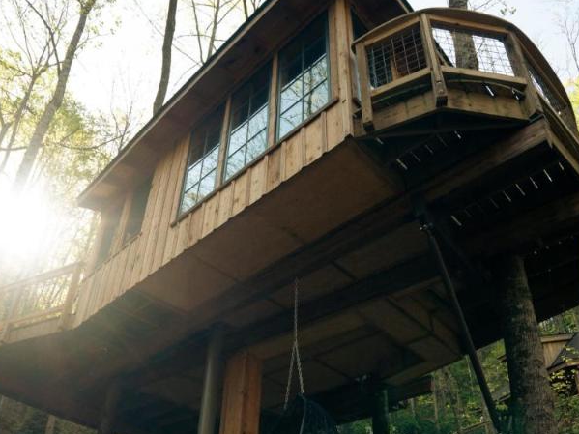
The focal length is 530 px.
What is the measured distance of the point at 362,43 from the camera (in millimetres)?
5609

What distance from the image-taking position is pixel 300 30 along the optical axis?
728 centimetres

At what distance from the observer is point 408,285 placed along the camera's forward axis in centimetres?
642

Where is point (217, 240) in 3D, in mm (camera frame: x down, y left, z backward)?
(268, 853, -6123)

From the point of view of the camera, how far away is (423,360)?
27.9ft

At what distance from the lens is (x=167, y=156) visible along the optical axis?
8916mm

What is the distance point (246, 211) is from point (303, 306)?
2.09 m

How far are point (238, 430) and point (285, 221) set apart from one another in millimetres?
3284

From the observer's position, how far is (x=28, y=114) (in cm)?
1994

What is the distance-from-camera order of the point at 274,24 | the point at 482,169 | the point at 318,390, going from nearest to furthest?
the point at 482,169 < the point at 274,24 < the point at 318,390

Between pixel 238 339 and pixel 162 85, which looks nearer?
pixel 238 339

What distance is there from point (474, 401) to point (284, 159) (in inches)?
903

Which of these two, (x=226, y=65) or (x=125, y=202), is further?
(x=125, y=202)

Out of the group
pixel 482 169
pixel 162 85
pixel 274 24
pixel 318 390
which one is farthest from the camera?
pixel 162 85

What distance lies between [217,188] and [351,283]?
2.08 meters

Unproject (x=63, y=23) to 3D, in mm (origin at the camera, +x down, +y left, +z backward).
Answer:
(-6352, 7463, -17145)

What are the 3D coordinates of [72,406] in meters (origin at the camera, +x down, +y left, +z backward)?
(3.97, 4.58, -10.85)

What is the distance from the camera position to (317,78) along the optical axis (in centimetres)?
632

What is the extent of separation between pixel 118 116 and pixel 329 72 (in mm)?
15953

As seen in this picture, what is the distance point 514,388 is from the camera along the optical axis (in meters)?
5.08

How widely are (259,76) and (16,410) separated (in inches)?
678

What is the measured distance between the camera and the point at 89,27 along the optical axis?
55.5 feet
